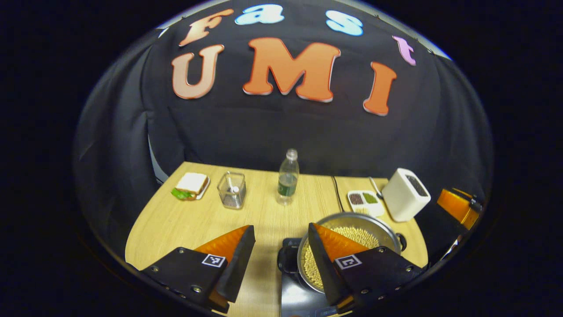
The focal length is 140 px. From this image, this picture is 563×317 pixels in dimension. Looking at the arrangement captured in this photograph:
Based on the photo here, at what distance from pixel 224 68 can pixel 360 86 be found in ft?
1.662

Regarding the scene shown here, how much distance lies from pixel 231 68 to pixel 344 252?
592 mm

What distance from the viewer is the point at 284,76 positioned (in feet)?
1.303

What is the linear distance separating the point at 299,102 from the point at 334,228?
1.585ft

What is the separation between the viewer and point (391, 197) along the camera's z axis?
16.75 inches

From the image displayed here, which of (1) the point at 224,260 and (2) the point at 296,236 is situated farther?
(2) the point at 296,236

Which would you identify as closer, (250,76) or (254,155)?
(250,76)

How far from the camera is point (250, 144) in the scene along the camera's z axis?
0.582m

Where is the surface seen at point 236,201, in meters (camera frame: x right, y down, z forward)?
(-0.137, 0.141, 0.401)

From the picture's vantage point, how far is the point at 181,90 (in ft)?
1.376

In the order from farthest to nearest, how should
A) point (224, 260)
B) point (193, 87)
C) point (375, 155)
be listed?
1. point (375, 155)
2. point (193, 87)
3. point (224, 260)

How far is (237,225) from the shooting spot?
0.359 metres

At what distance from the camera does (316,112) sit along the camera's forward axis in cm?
47.5

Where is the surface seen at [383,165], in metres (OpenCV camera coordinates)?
(0.564, 0.030, 0.628)

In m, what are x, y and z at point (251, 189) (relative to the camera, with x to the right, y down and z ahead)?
(-0.110, 0.122, 0.505)

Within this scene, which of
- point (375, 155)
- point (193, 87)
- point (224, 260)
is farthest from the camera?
point (375, 155)

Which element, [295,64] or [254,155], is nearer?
[295,64]

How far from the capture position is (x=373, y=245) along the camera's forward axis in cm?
29.1

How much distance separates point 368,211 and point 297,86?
559 millimetres

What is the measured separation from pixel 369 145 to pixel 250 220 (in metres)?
0.603

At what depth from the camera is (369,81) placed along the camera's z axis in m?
0.374

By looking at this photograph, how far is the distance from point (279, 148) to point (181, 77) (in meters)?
0.579

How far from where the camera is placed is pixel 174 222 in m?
0.317
